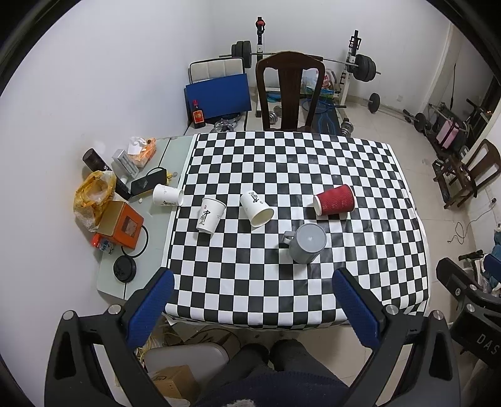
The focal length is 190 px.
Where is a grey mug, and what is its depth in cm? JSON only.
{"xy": [305, 243], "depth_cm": 42.3}
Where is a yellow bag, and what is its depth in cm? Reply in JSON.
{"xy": [91, 194], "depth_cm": 41.8}
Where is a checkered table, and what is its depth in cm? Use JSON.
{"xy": [313, 163], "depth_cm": 65.4}
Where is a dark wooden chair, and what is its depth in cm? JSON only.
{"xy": [290, 91], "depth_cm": 99.4}
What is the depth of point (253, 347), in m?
0.783
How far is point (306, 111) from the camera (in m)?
1.755
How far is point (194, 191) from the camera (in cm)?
62.7
